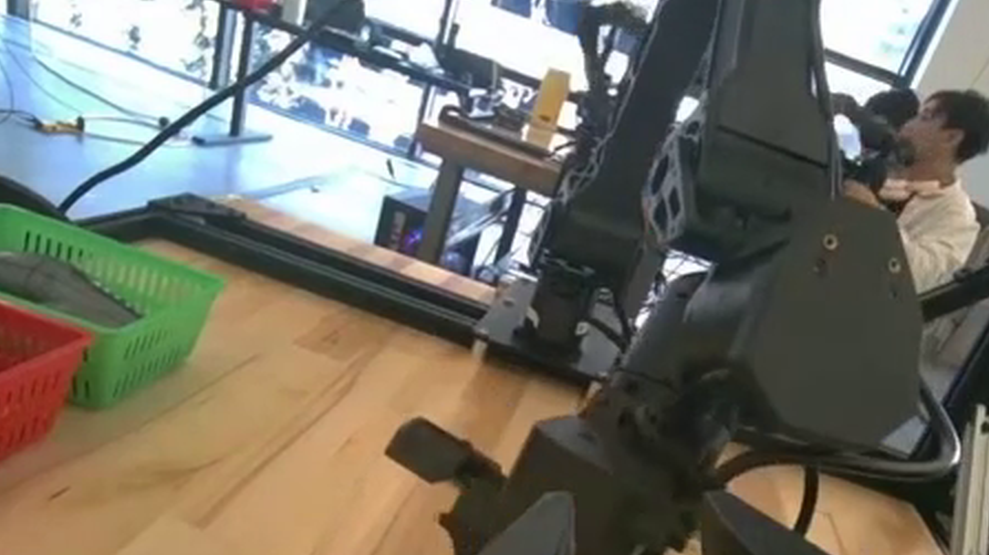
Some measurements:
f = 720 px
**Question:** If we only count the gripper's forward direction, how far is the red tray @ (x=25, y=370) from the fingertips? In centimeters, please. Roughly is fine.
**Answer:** 20 centimeters

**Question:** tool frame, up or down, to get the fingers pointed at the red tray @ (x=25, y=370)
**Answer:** down

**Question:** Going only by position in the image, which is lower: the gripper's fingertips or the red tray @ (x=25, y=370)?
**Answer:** the gripper's fingertips

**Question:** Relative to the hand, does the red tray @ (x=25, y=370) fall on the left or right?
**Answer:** left

